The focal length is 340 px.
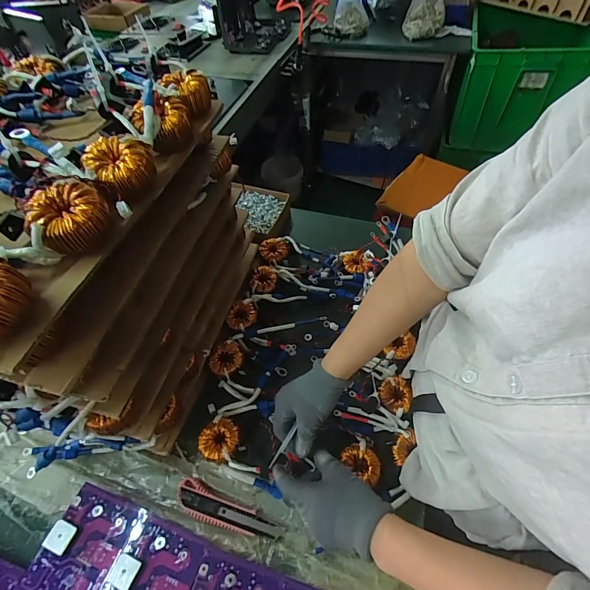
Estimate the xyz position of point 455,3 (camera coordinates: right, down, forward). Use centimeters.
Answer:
(70.0, -127.1, 147.8)

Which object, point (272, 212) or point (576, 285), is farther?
point (272, 212)

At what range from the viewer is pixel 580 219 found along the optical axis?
0.222 metres

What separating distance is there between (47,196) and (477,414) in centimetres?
40.1

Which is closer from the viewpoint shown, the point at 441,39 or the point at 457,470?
the point at 457,470

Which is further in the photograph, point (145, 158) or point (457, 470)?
point (457, 470)

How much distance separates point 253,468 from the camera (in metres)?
0.487

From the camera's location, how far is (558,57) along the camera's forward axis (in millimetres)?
1267

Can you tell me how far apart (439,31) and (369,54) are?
1.108 ft

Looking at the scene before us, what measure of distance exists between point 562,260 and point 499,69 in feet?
4.961

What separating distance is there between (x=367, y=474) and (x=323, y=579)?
0.432ft

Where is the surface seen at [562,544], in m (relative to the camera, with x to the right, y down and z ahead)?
(0.164, 0.153, 0.208)

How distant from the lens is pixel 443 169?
1.270 metres

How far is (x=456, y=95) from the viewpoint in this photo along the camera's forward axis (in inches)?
61.29

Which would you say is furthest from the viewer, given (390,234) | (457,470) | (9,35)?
(9,35)

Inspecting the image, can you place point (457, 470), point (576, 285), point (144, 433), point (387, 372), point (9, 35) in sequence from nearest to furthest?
point (576, 285) < point (457, 470) < point (144, 433) < point (387, 372) < point (9, 35)

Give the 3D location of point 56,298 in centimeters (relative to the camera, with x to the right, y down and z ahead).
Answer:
(-19.5, 0.2, 27.7)

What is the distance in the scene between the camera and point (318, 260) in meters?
0.675

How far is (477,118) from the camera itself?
1.524m

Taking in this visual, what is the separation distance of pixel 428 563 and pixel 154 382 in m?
0.360

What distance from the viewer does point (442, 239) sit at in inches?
13.68

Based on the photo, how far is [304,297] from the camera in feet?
2.140

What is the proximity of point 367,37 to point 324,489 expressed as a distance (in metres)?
1.698
